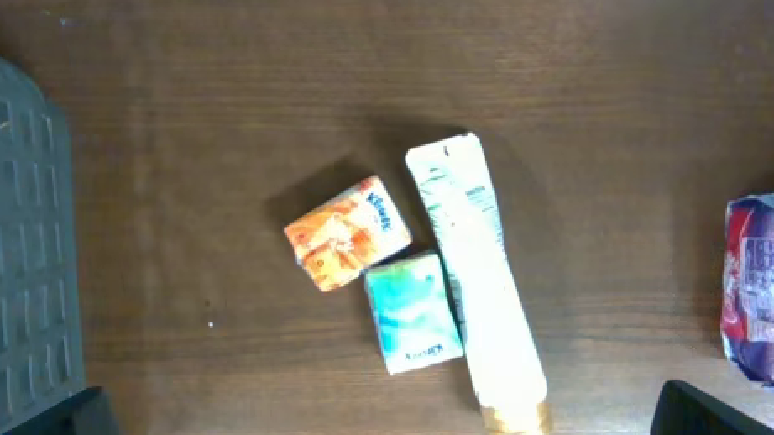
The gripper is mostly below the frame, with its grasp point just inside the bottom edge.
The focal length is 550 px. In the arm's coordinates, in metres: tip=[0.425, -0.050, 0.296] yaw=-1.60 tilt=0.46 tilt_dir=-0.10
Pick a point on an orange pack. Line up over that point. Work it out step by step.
Orange pack: at (351, 230)
Where the gripper would land: (374, 273)
Error right in the picture ≈ -0.015 m
Error up in the picture ≈ 0.029 m
Picture right, in the arm's axes = (cos(yaw), sin(yaw)) = (cos(-1.60), sin(-1.60)) = (-0.029, -1.000)
Picture up, in the arm's axes = (-sin(yaw), cos(yaw)) = (1.000, -0.029)
Move = error right × picture right + error up × picture up = -0.015 × (-0.029, -1.000) + 0.029 × (1.000, -0.029) = (0.029, 0.014) m
Goal = tip + move = (0.425, -0.050) + (0.029, 0.014) = (0.454, -0.036) m
Length of the move = √(0.029² + 0.014²) = 0.032 m
Lined up to begin with (within 0.02 m)? 0.032 ≥ 0.02, so no
